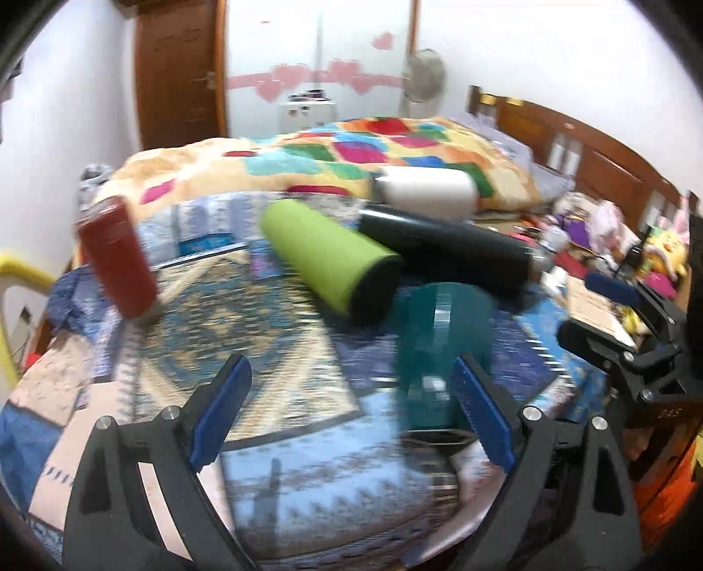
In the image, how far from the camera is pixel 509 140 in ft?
3.35

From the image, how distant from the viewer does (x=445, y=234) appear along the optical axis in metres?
0.25

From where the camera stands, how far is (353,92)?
1.77m

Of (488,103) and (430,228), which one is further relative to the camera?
(488,103)

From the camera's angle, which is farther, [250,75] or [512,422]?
[250,75]

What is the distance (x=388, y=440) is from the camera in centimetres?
15.4

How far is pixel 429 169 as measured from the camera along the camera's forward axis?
0.33 m

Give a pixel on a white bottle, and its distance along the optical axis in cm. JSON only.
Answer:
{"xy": [424, 193], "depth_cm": 31.6}

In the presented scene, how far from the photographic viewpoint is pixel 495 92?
116.8 centimetres

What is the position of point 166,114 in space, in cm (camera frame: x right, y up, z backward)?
(-173.8, 157.0, -169.4)

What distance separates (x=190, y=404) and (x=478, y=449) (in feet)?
0.57

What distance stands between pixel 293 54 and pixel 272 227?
6.639 ft

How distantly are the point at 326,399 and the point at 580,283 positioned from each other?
599mm

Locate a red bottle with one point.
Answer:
(117, 257)

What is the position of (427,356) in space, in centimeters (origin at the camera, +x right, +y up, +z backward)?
(4.1, -4.1, -14.2)

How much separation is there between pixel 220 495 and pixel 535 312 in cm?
33.2

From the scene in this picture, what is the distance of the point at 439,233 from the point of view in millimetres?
249

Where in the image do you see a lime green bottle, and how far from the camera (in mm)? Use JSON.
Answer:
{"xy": [330, 259], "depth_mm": 213}

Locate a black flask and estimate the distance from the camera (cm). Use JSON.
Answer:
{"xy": [448, 251], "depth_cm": 24.8}

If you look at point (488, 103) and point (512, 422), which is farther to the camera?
point (488, 103)

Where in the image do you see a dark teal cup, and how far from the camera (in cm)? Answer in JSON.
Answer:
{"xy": [444, 347], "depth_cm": 14.2}

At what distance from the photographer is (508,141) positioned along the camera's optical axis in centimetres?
102.4
